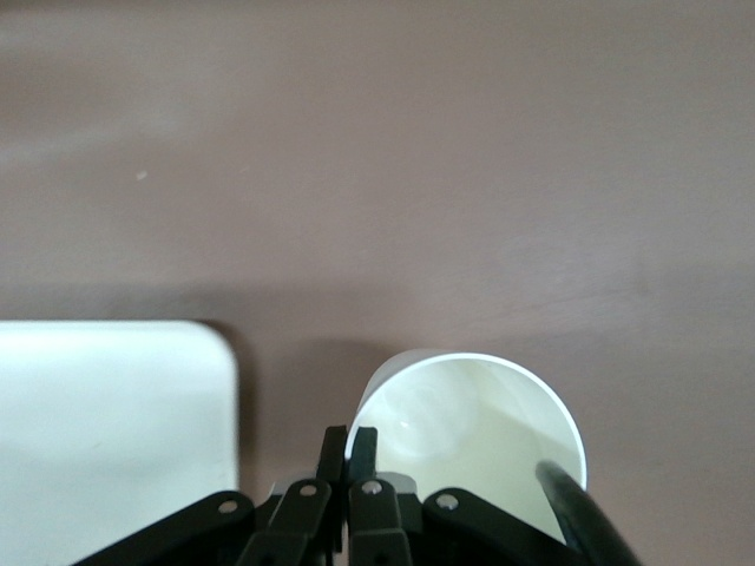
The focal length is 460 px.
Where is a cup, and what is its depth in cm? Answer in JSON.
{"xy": [463, 419], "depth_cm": 20.7}
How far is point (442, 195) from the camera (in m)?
0.275
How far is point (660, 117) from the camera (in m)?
0.273
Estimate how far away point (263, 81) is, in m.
0.281
